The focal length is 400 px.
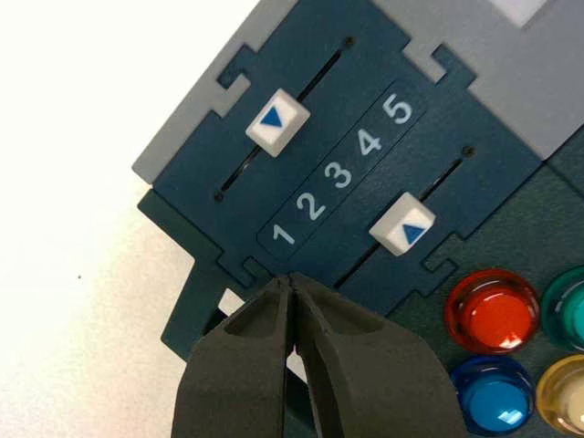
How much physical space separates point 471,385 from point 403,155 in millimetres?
90

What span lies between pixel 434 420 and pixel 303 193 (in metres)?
0.092

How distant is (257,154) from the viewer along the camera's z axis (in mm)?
146

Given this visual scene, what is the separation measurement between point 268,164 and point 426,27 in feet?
0.234

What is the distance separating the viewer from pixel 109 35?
8.70 inches

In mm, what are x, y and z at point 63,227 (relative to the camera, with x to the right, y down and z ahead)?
(-146, 6, 242)

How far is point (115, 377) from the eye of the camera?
0.260 metres

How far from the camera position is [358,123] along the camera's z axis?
0.470ft

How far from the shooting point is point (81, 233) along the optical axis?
0.796 ft

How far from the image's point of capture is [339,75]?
141 millimetres

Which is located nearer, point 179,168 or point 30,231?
point 179,168

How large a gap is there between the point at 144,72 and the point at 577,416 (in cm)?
25.8

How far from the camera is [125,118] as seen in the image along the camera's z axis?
22.9 cm

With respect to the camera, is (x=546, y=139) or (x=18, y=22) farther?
(x=18, y=22)

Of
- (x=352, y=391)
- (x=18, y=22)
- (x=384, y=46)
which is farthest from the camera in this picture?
(x=18, y=22)

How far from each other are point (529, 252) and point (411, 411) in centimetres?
10.5

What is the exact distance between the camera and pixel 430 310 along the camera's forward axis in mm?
155

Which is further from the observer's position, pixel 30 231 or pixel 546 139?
pixel 30 231

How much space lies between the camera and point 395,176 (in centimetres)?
14.6

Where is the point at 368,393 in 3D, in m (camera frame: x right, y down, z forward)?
(0.013, 0.031, 0.071)

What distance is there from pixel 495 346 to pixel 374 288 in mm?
47

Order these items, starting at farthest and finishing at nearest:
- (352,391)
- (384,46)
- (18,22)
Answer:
(18,22), (384,46), (352,391)

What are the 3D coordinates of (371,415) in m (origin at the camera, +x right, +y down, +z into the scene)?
(0.014, 0.035, 0.070)
